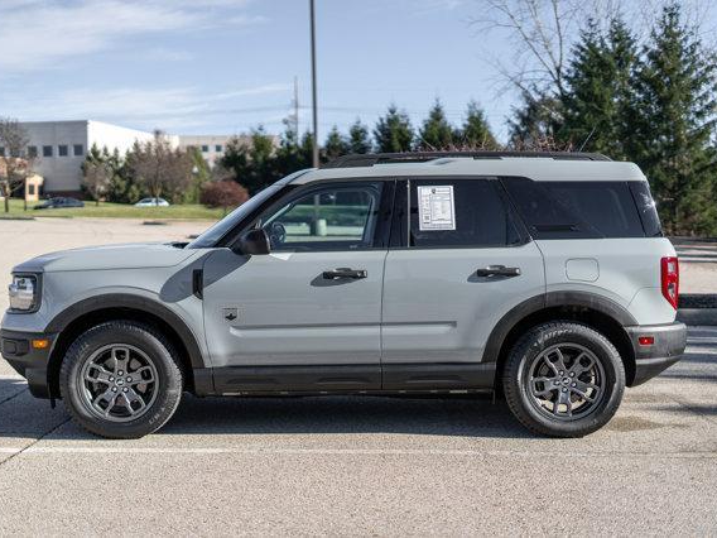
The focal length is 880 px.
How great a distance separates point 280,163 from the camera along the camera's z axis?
6197 centimetres

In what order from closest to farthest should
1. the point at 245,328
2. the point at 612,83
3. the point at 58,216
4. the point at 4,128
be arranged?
the point at 245,328
the point at 612,83
the point at 58,216
the point at 4,128

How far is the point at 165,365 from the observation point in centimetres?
578

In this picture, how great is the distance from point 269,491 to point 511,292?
6.94 ft

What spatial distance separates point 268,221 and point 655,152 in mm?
32826

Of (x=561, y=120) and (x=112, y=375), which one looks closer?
(x=112, y=375)

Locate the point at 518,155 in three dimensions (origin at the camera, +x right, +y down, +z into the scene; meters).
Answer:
(1.14, -0.81, 6.31)

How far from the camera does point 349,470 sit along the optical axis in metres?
5.22

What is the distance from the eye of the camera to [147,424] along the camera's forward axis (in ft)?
19.1

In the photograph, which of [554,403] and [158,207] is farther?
[158,207]

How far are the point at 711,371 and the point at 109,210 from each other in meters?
59.7

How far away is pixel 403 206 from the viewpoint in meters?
6.00

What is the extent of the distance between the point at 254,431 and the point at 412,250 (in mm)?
1685

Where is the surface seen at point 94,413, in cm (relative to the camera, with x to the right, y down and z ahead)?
(-176, 96, 584)

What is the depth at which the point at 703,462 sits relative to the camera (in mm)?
5395

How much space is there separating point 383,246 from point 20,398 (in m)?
3.41

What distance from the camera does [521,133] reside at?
41.1m

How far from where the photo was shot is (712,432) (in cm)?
613

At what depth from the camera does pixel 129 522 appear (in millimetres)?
4341

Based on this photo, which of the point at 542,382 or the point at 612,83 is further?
the point at 612,83

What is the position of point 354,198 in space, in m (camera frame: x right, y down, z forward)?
(-0.03, -0.50, 6.29)

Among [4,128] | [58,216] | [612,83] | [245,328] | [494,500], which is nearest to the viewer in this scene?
[494,500]

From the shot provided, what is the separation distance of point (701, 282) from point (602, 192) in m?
11.7
